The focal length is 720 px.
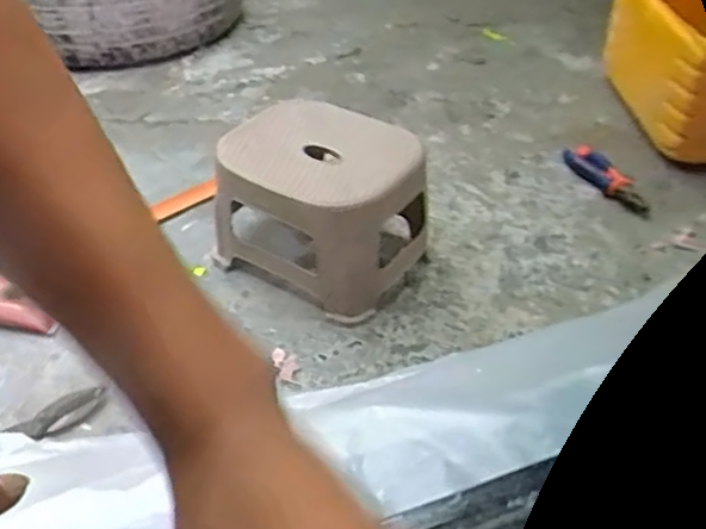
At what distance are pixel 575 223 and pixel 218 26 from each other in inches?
37.36

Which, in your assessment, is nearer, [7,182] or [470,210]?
[7,182]

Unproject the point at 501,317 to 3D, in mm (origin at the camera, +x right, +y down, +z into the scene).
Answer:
(203, 73, 981)

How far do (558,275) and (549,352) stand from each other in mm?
432

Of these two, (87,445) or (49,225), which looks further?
(87,445)

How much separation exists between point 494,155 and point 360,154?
1.439 feet

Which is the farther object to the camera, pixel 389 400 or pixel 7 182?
pixel 389 400

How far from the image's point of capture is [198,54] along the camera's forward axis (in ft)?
5.193

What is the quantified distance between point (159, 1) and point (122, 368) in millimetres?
1366

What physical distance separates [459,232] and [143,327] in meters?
0.939

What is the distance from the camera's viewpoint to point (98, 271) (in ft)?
0.784

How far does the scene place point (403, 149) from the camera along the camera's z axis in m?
0.988

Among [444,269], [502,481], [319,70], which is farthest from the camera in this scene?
[319,70]

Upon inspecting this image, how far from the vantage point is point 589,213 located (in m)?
1.177

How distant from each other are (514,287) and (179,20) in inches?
39.33

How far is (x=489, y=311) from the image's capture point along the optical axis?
0.989 meters

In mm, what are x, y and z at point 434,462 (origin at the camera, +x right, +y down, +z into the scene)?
(58, 142, 511)

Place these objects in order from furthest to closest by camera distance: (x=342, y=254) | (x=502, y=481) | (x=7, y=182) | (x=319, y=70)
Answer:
(x=319, y=70), (x=342, y=254), (x=502, y=481), (x=7, y=182)

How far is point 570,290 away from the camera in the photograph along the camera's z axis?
3.401ft

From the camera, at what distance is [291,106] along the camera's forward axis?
1.080 m

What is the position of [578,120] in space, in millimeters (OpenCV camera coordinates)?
(468, -298, 1483)

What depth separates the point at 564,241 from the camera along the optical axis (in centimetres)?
111.6

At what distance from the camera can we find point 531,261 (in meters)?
1.081
